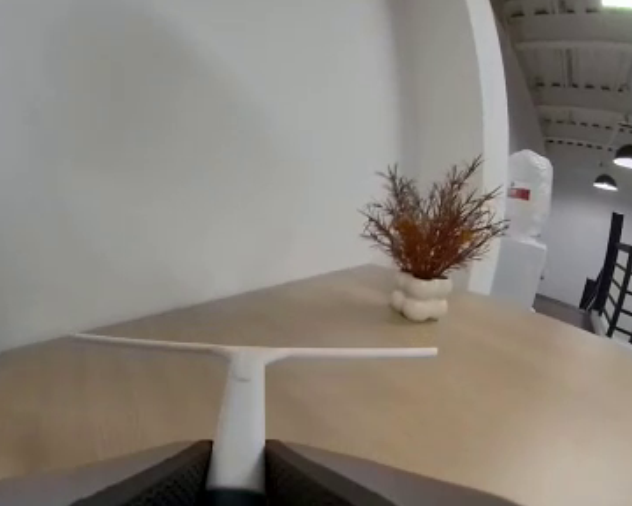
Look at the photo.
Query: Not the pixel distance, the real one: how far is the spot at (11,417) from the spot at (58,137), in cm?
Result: about 42.9 cm
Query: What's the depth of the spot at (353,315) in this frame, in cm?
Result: about 51.8 cm
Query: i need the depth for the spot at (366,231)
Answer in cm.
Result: about 92.1 cm
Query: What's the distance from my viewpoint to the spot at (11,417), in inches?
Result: about 5.2 in
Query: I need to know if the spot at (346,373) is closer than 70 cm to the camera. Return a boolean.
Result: true
